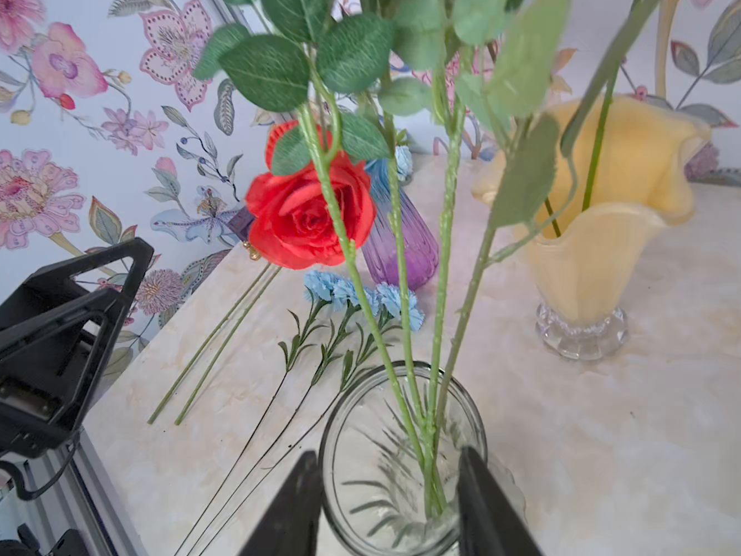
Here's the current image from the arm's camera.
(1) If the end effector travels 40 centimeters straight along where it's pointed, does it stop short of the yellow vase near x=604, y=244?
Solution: No
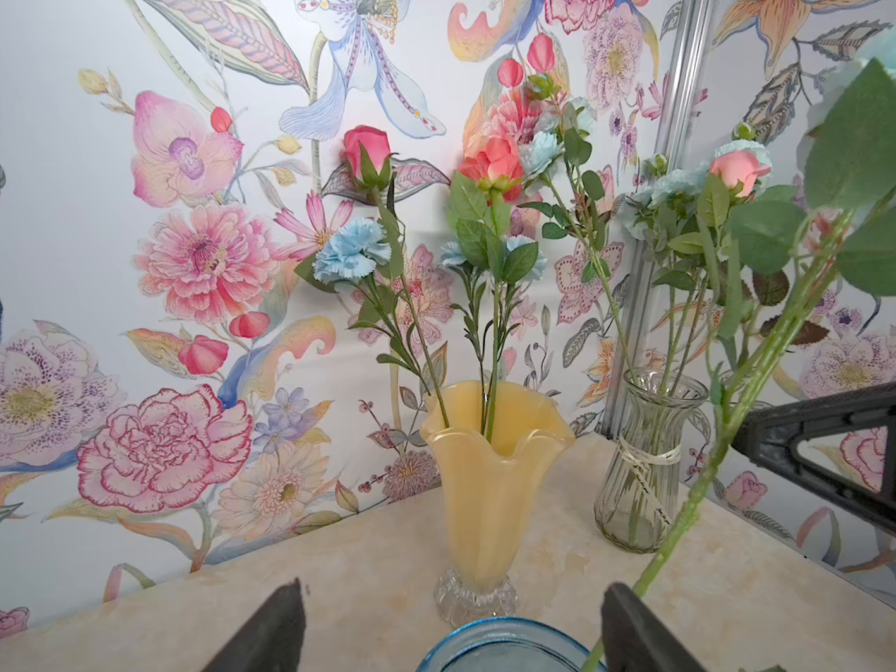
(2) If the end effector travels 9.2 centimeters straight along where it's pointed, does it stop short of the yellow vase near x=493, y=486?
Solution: Yes
